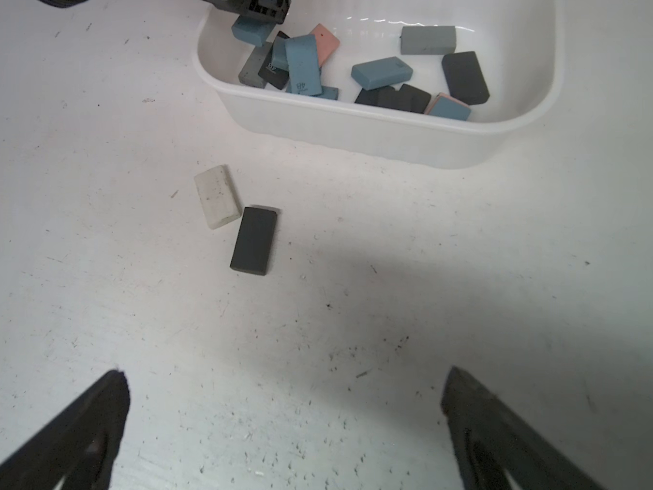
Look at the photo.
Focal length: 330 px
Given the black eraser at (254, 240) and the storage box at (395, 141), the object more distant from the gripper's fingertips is the storage box.
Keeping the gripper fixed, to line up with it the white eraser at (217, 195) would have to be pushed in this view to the right.
